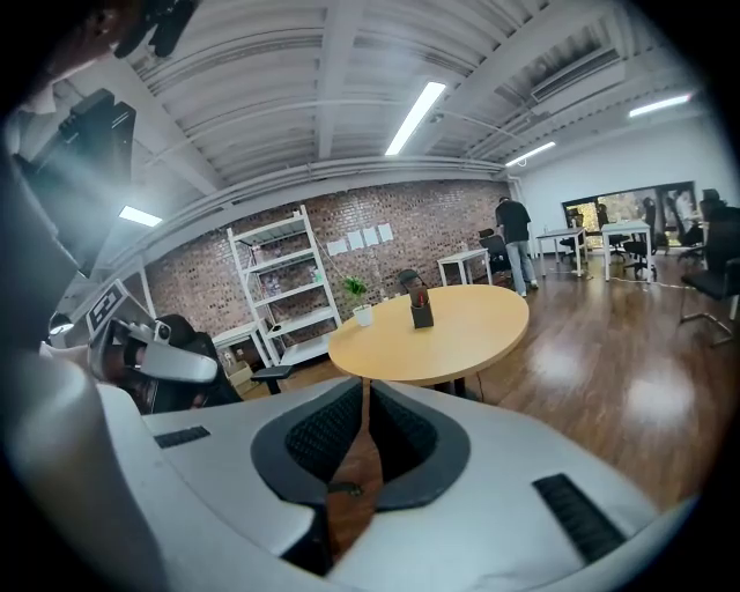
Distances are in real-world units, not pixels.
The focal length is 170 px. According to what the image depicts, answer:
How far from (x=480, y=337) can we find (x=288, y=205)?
2.807 metres

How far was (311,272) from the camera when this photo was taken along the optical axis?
6.781ft

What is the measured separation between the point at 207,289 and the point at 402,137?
331.9 centimetres

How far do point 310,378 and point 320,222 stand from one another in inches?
84.64

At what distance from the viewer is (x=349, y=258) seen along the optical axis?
8.626ft

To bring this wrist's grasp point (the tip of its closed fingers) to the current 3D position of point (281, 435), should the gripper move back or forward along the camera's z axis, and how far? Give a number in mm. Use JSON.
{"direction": "back", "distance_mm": 55}

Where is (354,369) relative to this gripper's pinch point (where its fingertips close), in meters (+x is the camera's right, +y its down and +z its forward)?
(-0.037, 0.201, 0.442)

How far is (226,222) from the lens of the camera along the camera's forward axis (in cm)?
207.7

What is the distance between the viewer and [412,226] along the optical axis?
2829 mm

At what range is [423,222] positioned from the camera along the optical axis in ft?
9.460

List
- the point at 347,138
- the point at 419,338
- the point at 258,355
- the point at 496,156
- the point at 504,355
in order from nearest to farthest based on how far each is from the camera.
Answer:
the point at 504,355
the point at 419,338
the point at 347,138
the point at 258,355
the point at 496,156

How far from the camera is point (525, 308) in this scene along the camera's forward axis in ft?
1.730

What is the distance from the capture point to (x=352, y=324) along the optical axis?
39.79 inches

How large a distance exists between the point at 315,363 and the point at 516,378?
84.33 inches

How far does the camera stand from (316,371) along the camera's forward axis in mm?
1950

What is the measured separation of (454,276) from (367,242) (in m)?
1.798

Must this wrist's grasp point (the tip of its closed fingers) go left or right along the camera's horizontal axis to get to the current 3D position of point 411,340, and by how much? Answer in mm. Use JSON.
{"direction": "right", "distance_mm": 168}

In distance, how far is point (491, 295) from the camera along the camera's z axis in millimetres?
761

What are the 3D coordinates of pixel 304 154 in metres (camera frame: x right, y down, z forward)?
(-0.918, -2.018, 2.058)

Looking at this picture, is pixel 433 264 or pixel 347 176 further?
pixel 433 264

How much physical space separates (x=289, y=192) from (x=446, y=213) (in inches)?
110.03

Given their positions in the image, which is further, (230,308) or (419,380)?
(230,308)

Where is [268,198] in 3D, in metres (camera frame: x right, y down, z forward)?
(-1.480, -1.417, 2.215)

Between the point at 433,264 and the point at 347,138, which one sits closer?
the point at 347,138

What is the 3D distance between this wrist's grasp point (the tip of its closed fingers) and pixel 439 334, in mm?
565

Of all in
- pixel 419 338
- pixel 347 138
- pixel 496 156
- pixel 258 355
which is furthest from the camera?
pixel 496 156

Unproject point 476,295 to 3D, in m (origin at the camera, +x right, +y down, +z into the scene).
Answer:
(0.578, 0.014, 0.834)
